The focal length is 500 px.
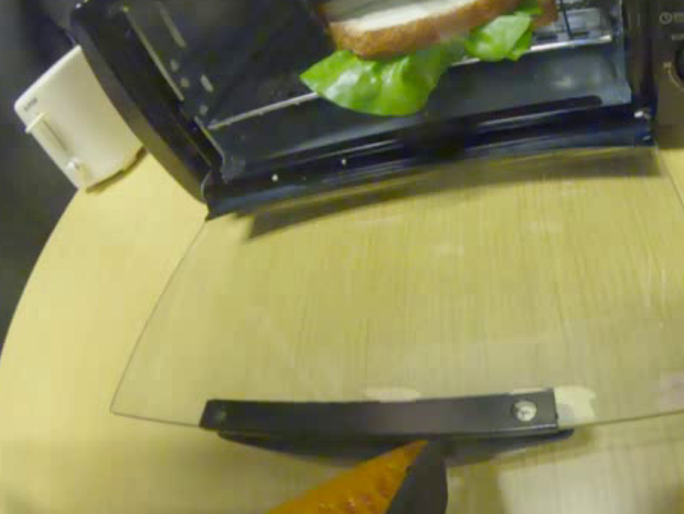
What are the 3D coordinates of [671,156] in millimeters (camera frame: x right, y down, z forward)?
(168, -64, 216)

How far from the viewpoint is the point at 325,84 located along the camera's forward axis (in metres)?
0.223

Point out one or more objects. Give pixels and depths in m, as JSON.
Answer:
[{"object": "sandwich", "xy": [418, 12], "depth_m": 0.202}, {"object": "dark handle", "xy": [389, 418], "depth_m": 0.173}]

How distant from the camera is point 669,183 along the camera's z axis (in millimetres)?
206

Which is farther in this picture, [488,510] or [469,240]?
[469,240]

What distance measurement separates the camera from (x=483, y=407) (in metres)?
0.159

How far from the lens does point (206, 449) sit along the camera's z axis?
0.804ft

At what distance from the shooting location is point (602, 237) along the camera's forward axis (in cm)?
20.7

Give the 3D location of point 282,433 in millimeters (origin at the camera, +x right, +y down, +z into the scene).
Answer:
(-30, 78, 191)

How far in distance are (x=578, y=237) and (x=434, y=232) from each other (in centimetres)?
7.4

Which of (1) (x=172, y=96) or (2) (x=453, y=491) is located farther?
(1) (x=172, y=96)

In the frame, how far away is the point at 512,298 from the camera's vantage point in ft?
0.690

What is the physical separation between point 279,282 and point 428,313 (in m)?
0.098

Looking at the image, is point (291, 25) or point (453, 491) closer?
point (453, 491)

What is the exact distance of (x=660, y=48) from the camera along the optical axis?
0.169m

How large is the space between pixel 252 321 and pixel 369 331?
0.255ft

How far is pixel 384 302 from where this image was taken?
0.797ft

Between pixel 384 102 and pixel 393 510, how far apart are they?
18.3 centimetres
